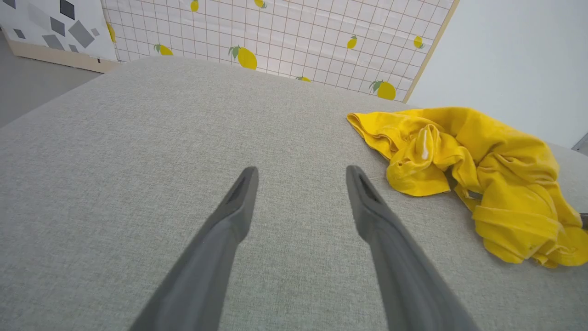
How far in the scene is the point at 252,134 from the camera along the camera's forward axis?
0.825ft

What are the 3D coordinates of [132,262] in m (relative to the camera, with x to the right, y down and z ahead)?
(-0.107, 0.069, 0.143)

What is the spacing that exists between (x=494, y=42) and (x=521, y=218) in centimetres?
102.0

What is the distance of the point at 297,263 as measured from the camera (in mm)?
160

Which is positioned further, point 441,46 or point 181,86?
point 441,46

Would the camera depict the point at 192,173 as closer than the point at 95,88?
Yes

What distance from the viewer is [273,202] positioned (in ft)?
0.626

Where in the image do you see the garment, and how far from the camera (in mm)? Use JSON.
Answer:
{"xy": [483, 156], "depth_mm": 222}

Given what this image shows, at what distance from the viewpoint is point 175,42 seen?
0.864 meters

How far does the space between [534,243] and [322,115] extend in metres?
0.249

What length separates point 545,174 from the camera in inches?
7.48

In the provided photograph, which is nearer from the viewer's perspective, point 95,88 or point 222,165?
point 222,165

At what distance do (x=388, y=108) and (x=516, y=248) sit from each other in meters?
0.269

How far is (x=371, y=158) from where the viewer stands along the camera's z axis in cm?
25.6

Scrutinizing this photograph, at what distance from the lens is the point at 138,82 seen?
311mm

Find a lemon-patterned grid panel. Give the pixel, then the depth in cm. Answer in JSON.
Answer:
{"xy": [276, 32], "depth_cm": 81.5}

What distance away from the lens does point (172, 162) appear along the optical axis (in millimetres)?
204

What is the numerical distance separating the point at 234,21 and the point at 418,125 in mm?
794

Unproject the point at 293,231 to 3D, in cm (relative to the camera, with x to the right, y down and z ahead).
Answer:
(-0.1, 5.8, 17.6)
